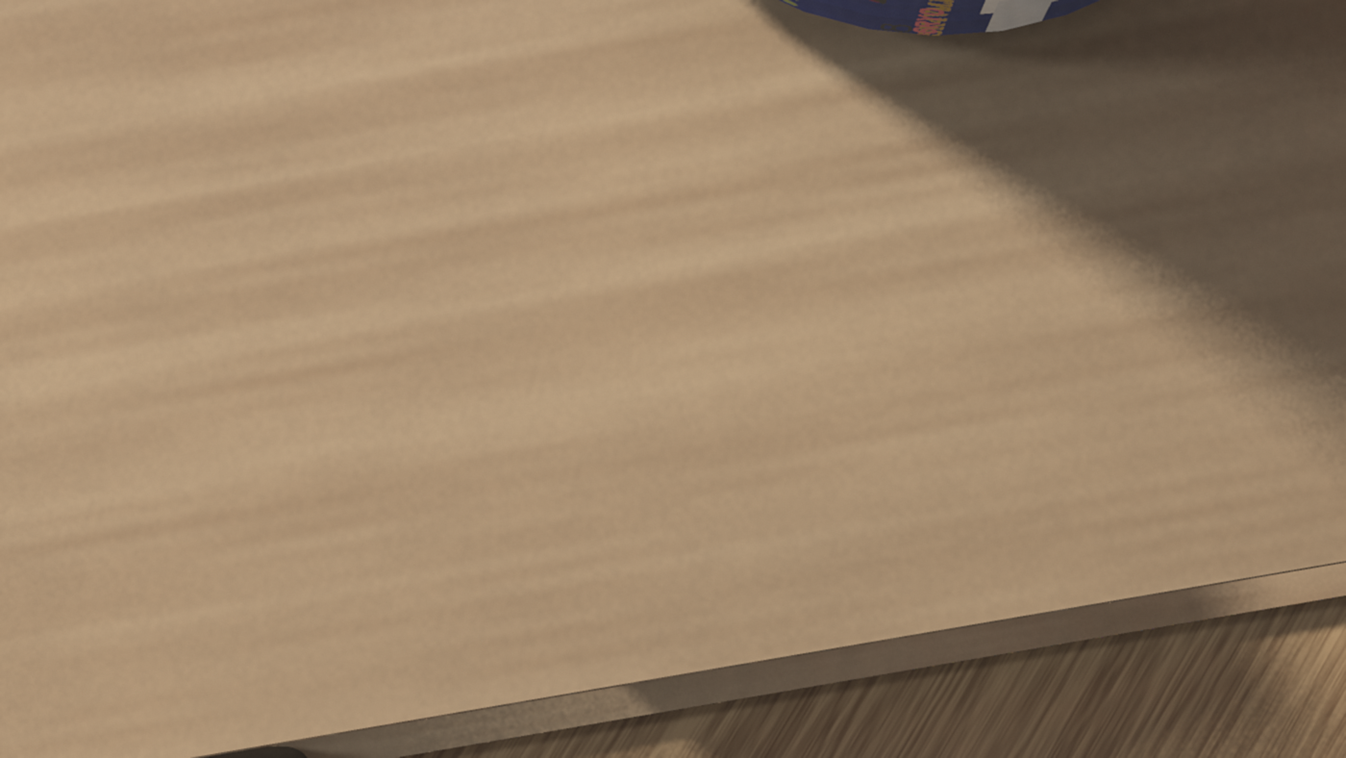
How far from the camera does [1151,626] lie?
0.42m

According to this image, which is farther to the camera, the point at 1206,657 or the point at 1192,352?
the point at 1206,657

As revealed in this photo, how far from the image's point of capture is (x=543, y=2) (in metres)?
0.20

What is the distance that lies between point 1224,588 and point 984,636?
1.86 inches

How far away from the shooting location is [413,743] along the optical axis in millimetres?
417

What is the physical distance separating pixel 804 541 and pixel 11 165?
3.18 inches

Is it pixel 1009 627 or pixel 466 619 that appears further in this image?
pixel 1009 627

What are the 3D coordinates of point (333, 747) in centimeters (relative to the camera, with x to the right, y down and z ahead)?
(-6.5, 7.0, 41.7)

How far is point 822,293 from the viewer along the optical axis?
200mm

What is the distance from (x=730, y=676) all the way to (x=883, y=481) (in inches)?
8.93

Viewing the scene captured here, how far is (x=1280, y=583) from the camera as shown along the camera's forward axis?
422 mm

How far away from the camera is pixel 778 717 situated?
0.42 m

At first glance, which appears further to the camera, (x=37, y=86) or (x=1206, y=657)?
(x=1206, y=657)

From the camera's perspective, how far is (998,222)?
0.20 m

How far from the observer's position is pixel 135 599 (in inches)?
7.71

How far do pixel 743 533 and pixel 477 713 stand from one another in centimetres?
23.1

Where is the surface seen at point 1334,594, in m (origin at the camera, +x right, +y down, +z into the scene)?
(0.127, 0.042, 0.422)

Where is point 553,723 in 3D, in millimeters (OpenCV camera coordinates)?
(-23, 66, 418)

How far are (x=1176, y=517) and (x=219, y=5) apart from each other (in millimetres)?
100

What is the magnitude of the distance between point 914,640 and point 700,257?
0.761ft

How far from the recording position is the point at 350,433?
19.8cm
